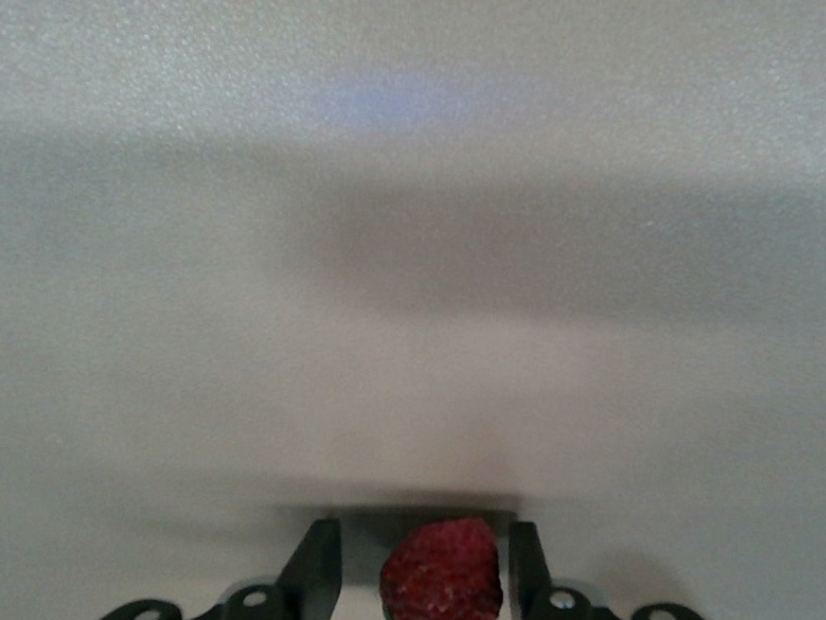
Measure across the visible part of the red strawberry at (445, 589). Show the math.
Real size ≈ 2.9 cm
Edge pixels: (383, 598), (498, 582)
Size in the image = √((498 - 383)² + (598 - 582)²) = 116 px
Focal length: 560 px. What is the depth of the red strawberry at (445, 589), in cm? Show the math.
Depth = focal length × real size / size in the image = 560 × 2.9 / 116 = 14.0 cm
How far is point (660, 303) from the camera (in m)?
0.13
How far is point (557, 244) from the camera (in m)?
0.13
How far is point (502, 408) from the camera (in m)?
0.14
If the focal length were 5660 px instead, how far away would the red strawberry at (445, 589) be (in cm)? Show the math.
Depth = focal length × real size / size in the image = 5660 × 2.9 / 116 = 141.5 cm
